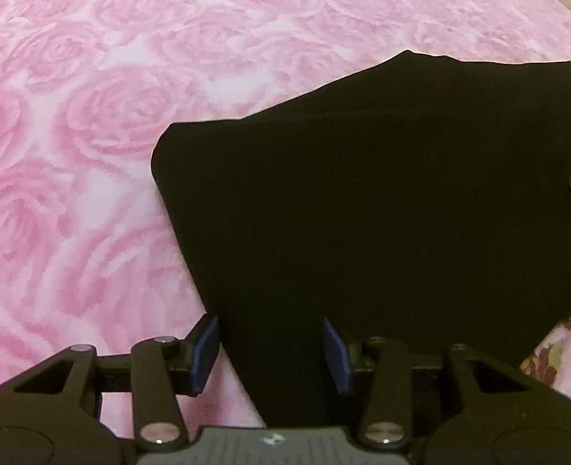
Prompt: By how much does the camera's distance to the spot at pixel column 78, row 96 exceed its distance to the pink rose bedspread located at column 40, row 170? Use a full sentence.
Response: The front-to-back separation from the pink rose bedspread located at column 40, row 170 back to the spot at pixel column 78, row 96 is 4.5 cm.

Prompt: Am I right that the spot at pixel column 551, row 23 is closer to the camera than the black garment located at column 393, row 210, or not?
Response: no

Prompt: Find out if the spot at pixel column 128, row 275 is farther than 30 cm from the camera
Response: no

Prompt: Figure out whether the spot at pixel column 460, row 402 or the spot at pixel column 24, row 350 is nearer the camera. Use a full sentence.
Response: In this photo, of the spot at pixel column 24, row 350 and the spot at pixel column 460, row 402, the one closer to the camera is the spot at pixel column 460, row 402.

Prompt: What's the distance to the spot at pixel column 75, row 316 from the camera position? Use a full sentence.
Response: The camera sees the spot at pixel column 75, row 316 at a depth of 16.8 cm.

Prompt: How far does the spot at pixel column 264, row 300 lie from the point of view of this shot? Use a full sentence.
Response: In camera coordinates, the spot at pixel column 264, row 300 has a depth of 17.0 cm.

